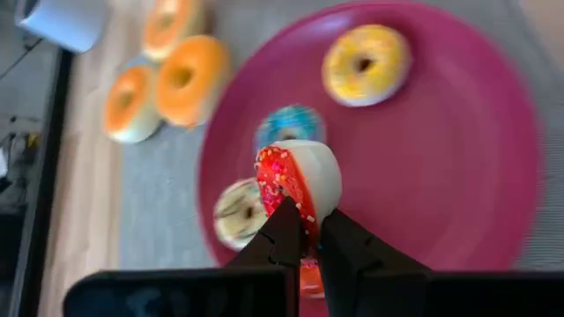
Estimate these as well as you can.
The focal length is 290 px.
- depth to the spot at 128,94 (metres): 0.30
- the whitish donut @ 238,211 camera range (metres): 0.19
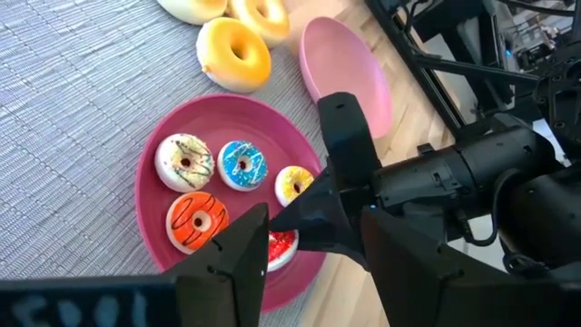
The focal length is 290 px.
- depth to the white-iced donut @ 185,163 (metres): 0.25
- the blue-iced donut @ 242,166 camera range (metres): 0.29
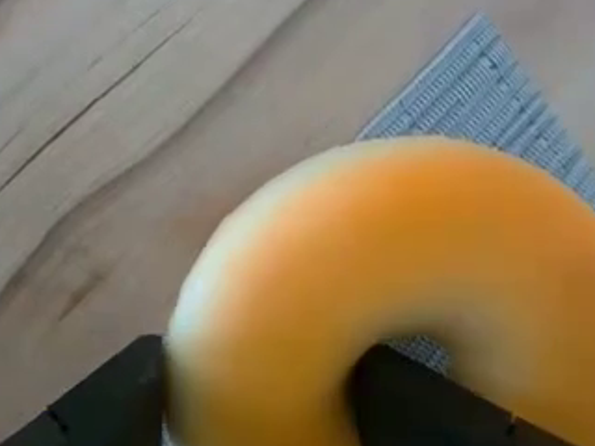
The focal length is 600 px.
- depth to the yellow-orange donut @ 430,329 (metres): 0.10
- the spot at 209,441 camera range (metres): 0.09
